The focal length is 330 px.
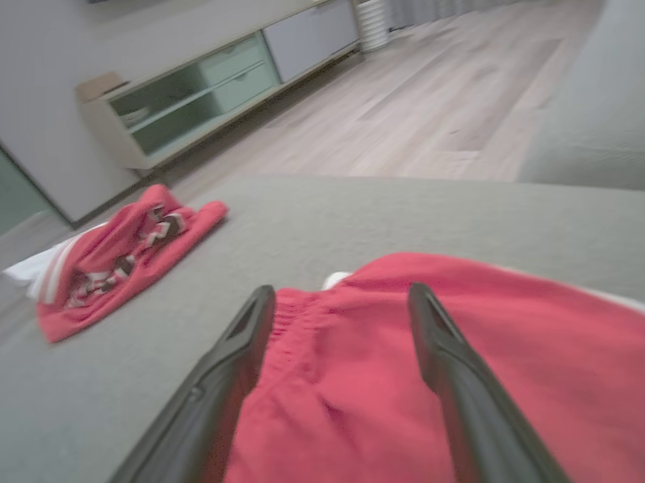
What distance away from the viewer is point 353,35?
2.628 metres

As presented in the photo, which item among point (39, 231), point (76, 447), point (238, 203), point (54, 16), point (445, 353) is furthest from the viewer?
point (39, 231)

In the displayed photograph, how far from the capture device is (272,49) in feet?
6.957

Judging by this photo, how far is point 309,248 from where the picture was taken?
0.274m

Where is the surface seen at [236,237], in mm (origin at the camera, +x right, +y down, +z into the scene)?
(-87, -3, 340)

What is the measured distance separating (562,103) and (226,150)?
189.4cm

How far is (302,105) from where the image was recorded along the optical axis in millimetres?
2288

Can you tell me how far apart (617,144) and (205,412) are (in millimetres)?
432

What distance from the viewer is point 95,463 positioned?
185 millimetres

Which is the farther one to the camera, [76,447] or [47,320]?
[47,320]

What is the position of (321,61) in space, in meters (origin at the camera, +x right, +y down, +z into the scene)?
(-0.004, -1.270, 2.440)

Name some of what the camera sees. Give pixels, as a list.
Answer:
- red cloth (544, 363)

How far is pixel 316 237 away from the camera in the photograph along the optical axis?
0.937 ft

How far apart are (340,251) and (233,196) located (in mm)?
243

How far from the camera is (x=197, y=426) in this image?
6.3 cm

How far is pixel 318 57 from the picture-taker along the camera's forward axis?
2415 millimetres

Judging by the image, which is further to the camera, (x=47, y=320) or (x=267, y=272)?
(x=47, y=320)

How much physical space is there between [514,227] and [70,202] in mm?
2178
